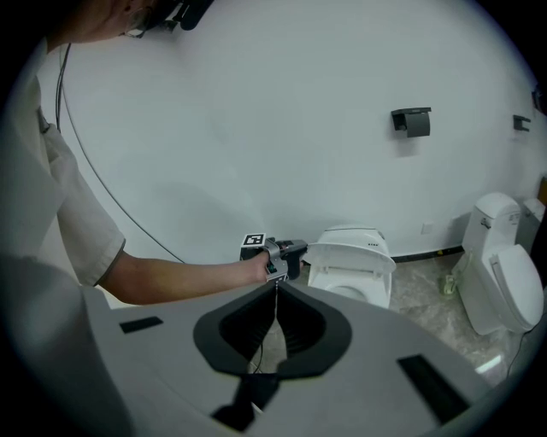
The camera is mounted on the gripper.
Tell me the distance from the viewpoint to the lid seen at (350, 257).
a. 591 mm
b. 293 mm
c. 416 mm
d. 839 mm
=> a
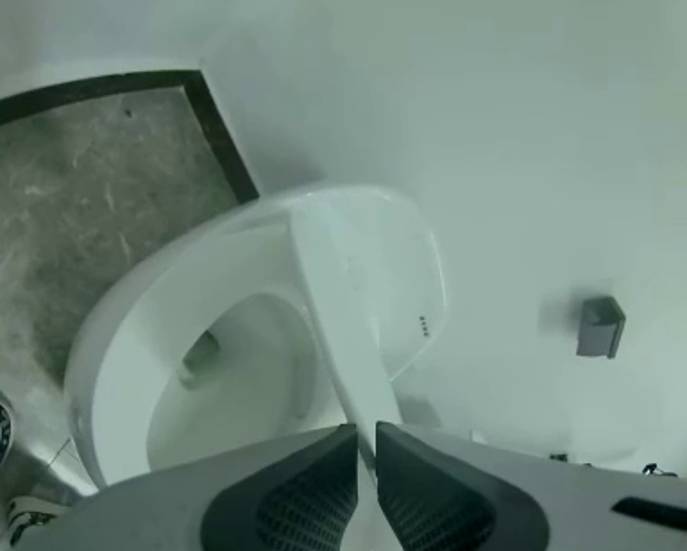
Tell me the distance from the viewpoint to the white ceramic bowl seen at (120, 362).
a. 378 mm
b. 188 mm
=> b
